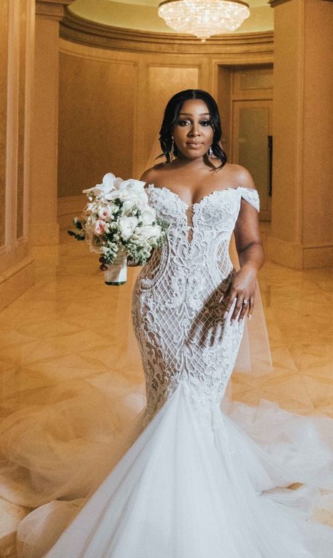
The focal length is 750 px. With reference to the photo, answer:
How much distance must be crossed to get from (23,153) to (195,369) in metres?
6.13

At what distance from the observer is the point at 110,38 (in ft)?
46.9

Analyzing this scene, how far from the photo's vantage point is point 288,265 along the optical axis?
10493 millimetres

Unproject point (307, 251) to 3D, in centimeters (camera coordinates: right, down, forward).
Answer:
(191, -37, 1025)

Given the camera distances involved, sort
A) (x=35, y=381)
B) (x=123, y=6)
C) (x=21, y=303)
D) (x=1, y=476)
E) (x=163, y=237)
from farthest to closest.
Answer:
1. (x=123, y=6)
2. (x=21, y=303)
3. (x=35, y=381)
4. (x=1, y=476)
5. (x=163, y=237)

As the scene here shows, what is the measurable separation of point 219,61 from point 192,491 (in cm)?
1362

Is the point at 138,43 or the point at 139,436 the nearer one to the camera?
the point at 139,436

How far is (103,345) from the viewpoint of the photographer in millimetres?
6064

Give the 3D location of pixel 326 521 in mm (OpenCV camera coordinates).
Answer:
(650, 989, 3010)

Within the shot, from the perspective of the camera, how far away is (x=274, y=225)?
1108 cm

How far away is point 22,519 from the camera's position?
305 cm

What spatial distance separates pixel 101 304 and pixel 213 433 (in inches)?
209

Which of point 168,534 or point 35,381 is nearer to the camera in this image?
point 168,534

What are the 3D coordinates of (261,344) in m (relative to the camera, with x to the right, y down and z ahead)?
(0.44, 0.30, 3.50)

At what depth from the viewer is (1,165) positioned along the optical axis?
7476 mm

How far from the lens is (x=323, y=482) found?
3.37 meters

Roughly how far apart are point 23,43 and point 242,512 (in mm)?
6946

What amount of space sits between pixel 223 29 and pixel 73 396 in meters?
8.45

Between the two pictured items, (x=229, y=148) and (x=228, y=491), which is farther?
(x=229, y=148)

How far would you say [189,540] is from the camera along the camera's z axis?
85.3 inches

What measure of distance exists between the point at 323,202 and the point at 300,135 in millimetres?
956

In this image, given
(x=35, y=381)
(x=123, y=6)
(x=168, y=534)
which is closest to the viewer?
(x=168, y=534)

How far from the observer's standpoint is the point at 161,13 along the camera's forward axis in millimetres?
11506
